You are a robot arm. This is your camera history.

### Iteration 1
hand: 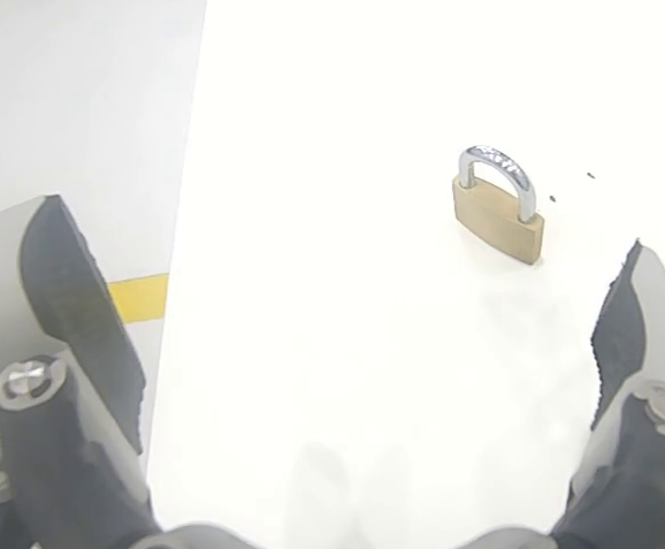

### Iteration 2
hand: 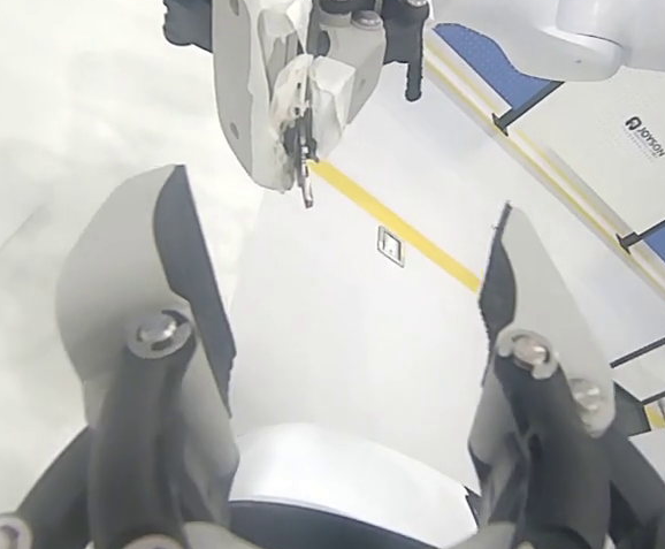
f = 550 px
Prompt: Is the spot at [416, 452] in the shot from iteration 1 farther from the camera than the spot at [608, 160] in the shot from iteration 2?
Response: no

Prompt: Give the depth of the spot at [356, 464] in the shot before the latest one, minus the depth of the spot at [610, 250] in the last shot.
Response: -376.0 cm

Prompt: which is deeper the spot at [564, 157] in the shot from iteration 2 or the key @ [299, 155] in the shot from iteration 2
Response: the spot at [564, 157] in the shot from iteration 2

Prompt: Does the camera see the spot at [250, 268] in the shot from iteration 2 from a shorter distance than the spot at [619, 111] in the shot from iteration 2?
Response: yes

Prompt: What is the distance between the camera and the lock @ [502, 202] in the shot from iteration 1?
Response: approximately 24.8 cm

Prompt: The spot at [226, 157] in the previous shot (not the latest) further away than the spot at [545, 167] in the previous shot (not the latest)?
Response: yes

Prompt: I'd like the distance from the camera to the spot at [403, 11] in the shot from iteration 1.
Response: approximately 36.0 cm

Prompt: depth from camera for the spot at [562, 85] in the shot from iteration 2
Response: approximately 342.4 cm

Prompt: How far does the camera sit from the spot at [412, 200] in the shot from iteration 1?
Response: approximately 29.0 cm

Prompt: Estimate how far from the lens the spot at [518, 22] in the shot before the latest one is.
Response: approximately 32.8 cm

